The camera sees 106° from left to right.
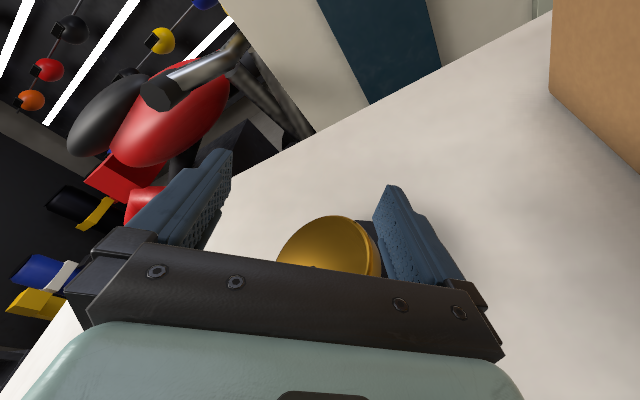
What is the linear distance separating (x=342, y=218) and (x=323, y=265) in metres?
0.044

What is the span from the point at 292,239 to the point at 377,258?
0.281ft

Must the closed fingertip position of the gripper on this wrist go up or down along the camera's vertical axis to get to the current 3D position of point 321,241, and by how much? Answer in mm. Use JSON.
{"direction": "down", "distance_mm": 44}

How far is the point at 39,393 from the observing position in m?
0.035

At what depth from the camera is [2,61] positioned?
294.4 centimetres

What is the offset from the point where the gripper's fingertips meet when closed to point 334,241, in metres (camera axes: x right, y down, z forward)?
(0.019, 0.043, 0.047)

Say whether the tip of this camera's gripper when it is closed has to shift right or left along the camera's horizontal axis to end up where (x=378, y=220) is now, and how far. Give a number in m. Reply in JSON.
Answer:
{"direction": "right", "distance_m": 0.044}

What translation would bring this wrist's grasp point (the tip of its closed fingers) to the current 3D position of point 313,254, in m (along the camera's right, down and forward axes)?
(0.002, 0.055, 0.052)

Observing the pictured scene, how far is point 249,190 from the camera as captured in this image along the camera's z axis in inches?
18.43

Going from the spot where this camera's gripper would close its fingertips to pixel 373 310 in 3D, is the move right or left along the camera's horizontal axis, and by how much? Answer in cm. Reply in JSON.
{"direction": "right", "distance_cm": 2.1}

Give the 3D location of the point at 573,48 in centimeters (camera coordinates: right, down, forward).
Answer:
(18.5, -11.0, 17.5)

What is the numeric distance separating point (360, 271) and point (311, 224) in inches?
2.90

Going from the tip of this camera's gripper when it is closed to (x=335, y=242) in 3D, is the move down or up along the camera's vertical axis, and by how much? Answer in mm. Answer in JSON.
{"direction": "down", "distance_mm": 43}

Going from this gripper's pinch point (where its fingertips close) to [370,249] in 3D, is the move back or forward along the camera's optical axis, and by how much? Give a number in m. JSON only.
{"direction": "forward", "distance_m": 0.026}

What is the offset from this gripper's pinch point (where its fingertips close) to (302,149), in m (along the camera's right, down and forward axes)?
(-0.025, -0.085, 0.291)

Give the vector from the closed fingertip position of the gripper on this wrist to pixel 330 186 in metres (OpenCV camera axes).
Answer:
(0.022, -0.011, 0.182)

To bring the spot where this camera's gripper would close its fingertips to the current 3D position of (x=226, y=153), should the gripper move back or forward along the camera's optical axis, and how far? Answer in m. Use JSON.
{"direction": "back", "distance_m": 0.020}

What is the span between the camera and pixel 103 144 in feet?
3.384

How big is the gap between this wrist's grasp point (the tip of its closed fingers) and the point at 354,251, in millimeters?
66

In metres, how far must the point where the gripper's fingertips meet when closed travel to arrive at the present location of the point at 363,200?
0.145
